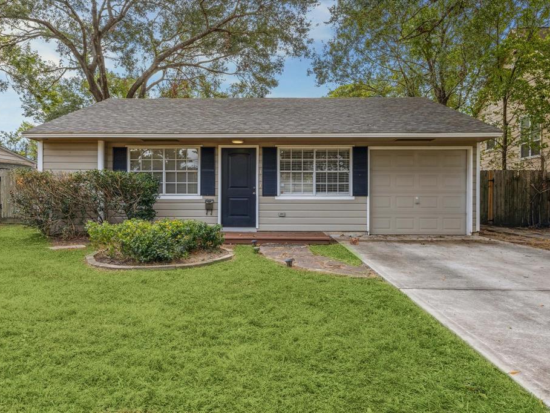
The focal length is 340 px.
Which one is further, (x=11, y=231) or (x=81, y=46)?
(x=81, y=46)

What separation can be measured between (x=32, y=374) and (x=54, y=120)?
319 inches

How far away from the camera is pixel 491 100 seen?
1219 cm

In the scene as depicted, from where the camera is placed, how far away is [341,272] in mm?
4424

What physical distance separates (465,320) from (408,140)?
20.0 feet

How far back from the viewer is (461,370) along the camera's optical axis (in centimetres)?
207

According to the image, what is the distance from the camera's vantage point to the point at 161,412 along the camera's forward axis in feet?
5.46

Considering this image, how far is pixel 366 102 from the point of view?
33.4 feet

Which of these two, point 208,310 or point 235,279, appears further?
point 235,279

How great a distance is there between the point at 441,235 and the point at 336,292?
18.9 feet

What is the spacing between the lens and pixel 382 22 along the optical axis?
8103 mm

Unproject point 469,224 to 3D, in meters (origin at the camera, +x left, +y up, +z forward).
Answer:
(-4.69, -0.43, 8.29)

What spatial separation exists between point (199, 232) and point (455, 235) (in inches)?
249

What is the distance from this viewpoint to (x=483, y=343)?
2.44 meters

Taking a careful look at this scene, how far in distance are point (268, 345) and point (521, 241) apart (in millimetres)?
7409

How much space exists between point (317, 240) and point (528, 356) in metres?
4.92

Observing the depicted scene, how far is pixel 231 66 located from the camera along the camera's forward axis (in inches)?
681

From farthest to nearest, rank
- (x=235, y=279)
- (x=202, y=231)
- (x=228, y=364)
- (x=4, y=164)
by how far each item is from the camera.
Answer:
(x=4, y=164) > (x=202, y=231) > (x=235, y=279) > (x=228, y=364)

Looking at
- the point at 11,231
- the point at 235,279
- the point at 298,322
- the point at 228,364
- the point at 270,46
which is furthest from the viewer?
the point at 270,46

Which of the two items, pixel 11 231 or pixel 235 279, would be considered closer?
pixel 235 279

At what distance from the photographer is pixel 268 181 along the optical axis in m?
8.24

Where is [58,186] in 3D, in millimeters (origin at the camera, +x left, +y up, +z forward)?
(4457, 404, 6739)

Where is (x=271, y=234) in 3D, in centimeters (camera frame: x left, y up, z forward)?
(8, -65, 771)
